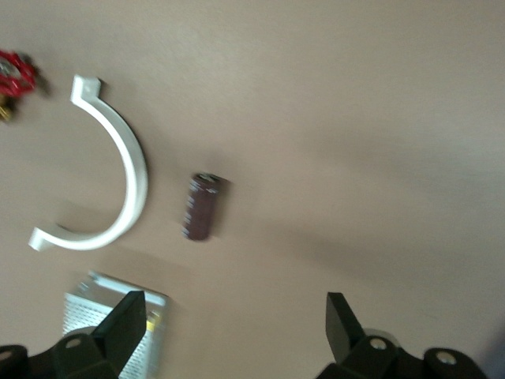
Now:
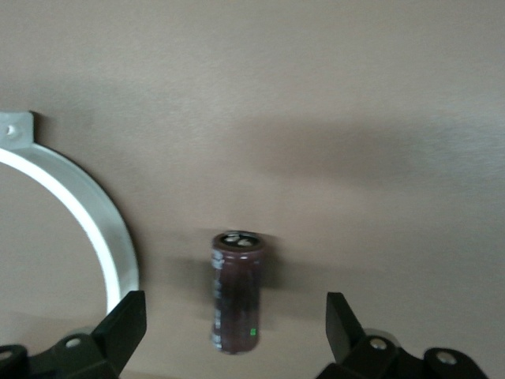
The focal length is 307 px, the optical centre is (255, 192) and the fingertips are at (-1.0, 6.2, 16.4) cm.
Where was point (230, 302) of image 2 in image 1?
[195, 211]
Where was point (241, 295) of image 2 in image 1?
[202, 208]
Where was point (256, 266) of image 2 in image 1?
[214, 194]
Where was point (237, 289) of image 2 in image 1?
[201, 205]
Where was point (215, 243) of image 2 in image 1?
[194, 176]
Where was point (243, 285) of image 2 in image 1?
[205, 203]
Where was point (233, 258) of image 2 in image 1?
[203, 187]
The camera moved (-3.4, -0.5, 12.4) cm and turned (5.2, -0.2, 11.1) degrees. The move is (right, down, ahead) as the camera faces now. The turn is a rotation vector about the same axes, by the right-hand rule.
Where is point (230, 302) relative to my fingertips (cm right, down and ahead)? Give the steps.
Match in image 1: (195, 211)
Lens distortion: small
Without the rotation = (195, 211) rotated by (-5.2, 0.2, -11.1) degrees = (203, 250)
Disparity in y = 250 − 302 = -52 px
Pixels from centre = 250 − 192 = 58 px
Depth = (focal length × move down − pixels from centre × move ahead) / disparity = (307 × (-0.5) − 58 × 12.4) / (-52) = (-153.5 − 719.2) / (-52) = -872.7 / (-52) = 16.8 cm
Right of the camera = (x − centre x) × depth / focal length = (230 − 255) × 16.8 / 307 = -1.4 cm
Down from the camera = (y − centre y) × depth / focal length = (302 − 192) × 16.8 / 307 = 6.0 cm
From the fingertips = (right, down, depth) − fingertips = (-1.4, 6.0, 16.8) − (-1.0, 6.2, 16.4) = (-0.4, -0.2, 0.4) cm
Would the fingertips close on that exact spot? yes
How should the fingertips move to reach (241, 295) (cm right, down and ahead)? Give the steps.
Match in image 1: (202, 208)
Lens distortion: small
Without the rotation = (202, 208) rotated by (-5.2, 0.2, -11.1) degrees = (209, 246)
Disparity in y = 246 − 295 = -49 px
Pixels from centre = 246 − 192 = 54 px
Depth = (focal length × move down − pixels from centre × move ahead) / disparity = (307 × (-0.5) − 54 × 12.4) / (-49) = (-153.5 − 669.6) / (-49) = -823.1 / (-49) = 16.8 cm
Right of the camera = (x − centre x) × depth / focal length = (241 − 255) × 16.8 / 307 = -0.8 cm
Down from the camera = (y − centre y) × depth / focal length = (295 − 192) × 16.8 / 307 = 5.6 cm
From the fingertips = (right, down, depth) − fingertips = (-0.8, 5.6, 16.8) − (-1.0, 6.2, 16.4) = (0.2, -0.6, 0.4) cm
Would the fingertips close on that exact spot? yes
